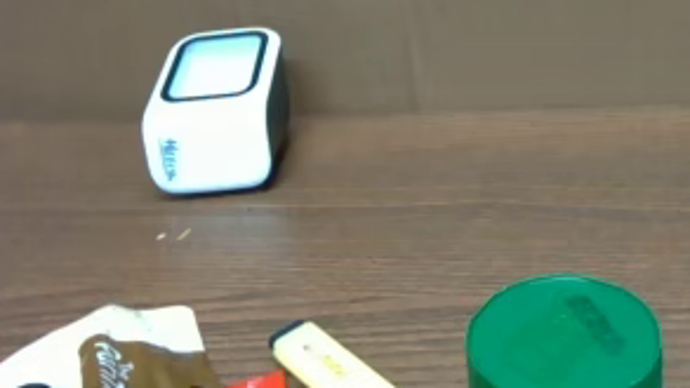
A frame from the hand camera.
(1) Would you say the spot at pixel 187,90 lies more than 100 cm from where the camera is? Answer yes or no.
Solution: No.
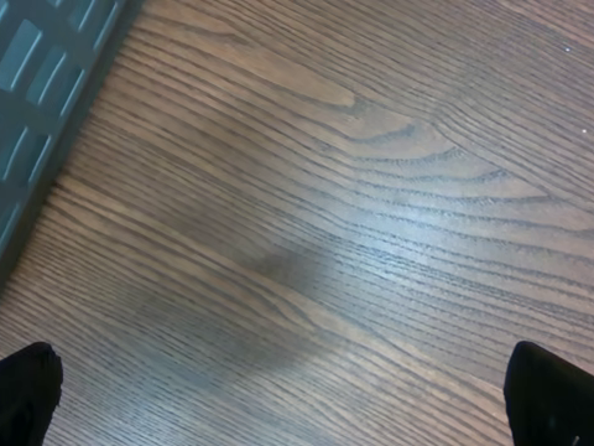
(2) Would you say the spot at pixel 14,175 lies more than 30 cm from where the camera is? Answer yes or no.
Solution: No.
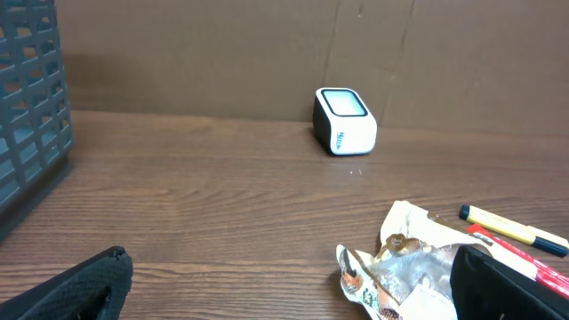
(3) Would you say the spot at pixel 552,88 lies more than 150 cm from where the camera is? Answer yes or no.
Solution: No.
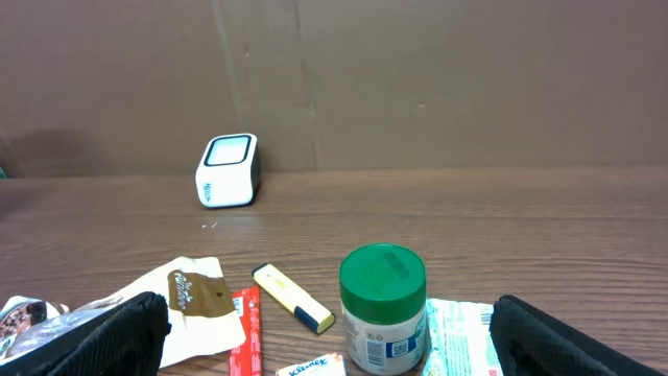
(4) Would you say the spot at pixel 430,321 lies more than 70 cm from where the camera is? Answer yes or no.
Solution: No.
